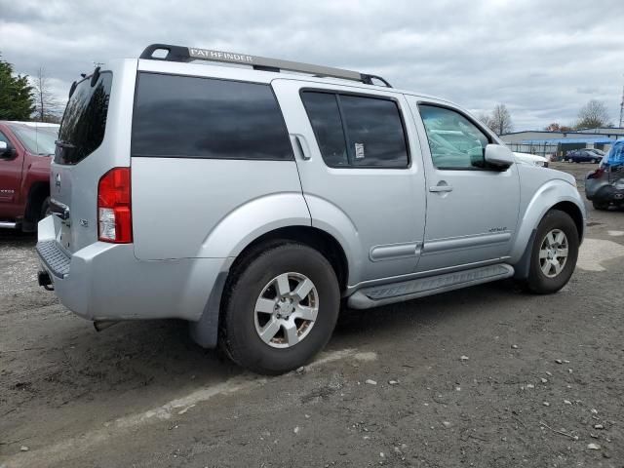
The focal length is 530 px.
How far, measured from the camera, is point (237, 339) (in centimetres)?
313

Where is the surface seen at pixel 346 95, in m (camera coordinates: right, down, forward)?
(0.25, -0.98, 3.76)

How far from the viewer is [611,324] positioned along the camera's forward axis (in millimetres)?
4418

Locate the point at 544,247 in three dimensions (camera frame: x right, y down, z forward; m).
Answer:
(2.22, 0.13, 5.06)

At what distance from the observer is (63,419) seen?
2877mm

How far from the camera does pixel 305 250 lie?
3352 mm

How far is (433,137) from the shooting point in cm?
417

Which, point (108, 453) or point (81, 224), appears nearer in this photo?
point (108, 453)

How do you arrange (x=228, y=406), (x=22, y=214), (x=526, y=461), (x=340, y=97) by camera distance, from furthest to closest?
(x=22, y=214)
(x=340, y=97)
(x=228, y=406)
(x=526, y=461)

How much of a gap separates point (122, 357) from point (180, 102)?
6.02 ft

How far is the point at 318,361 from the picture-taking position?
3631mm

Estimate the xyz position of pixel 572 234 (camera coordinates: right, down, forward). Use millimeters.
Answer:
(2571, 5, 5227)

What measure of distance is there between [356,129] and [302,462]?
2229mm

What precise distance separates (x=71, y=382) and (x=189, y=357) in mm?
755

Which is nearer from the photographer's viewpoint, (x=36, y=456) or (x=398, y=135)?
(x=36, y=456)

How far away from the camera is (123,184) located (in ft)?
9.08

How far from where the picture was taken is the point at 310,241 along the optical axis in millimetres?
3559

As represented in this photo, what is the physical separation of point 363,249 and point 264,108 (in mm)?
1155

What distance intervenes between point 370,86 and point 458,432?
2.45 metres

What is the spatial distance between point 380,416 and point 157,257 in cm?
149

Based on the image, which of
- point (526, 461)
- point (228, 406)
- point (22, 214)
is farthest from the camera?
point (22, 214)

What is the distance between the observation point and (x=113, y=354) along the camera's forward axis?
3734 mm

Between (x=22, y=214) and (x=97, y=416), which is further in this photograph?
(x=22, y=214)
